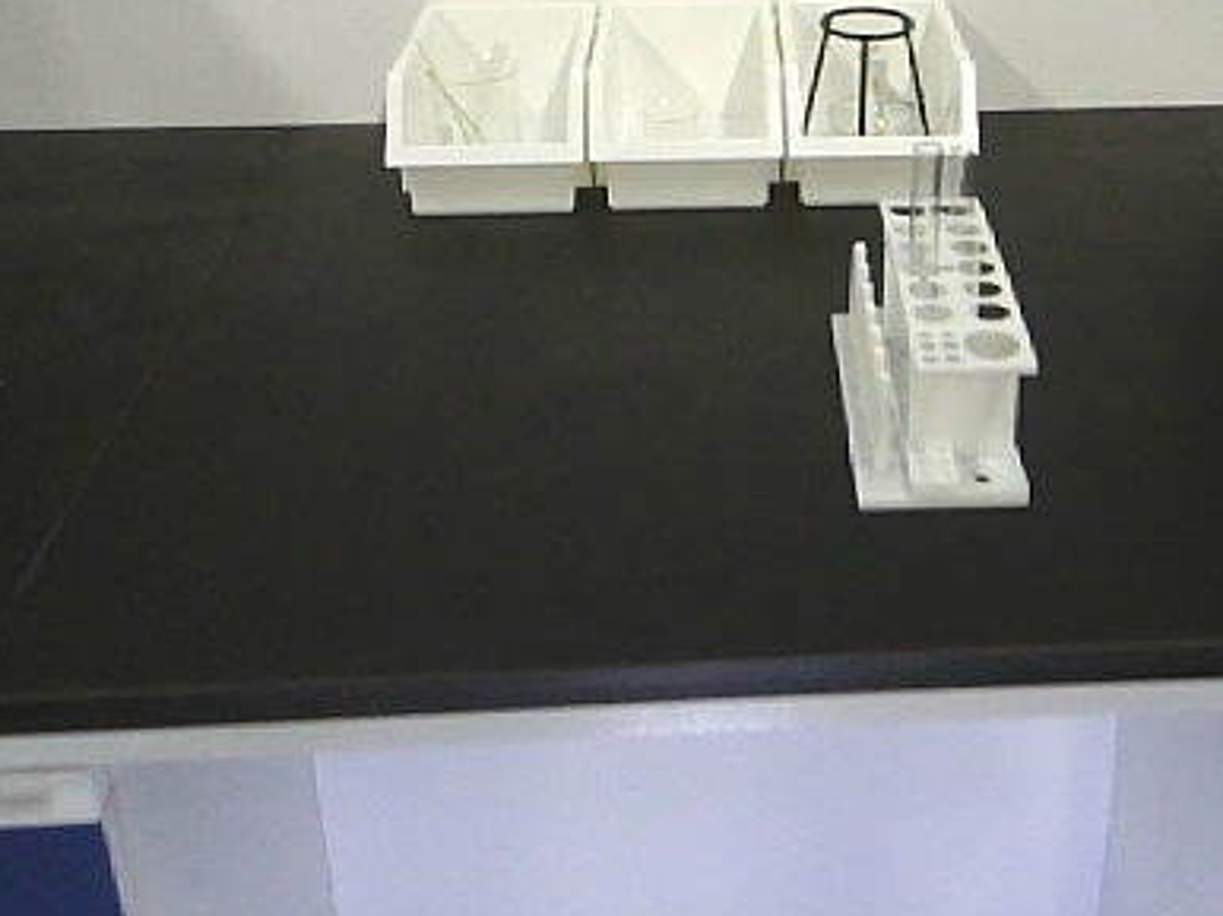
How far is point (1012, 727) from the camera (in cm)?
132.7
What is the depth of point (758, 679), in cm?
80.9
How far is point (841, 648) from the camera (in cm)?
79.8
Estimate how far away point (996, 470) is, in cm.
93.0
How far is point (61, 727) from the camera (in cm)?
82.0
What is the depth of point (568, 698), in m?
0.824
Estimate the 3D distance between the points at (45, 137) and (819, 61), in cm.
71.0
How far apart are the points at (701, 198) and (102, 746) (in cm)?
60.6
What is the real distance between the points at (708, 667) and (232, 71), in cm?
87.2
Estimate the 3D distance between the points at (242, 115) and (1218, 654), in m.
1.019
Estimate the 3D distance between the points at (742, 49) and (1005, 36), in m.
0.243
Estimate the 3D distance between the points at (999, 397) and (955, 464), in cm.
4.7
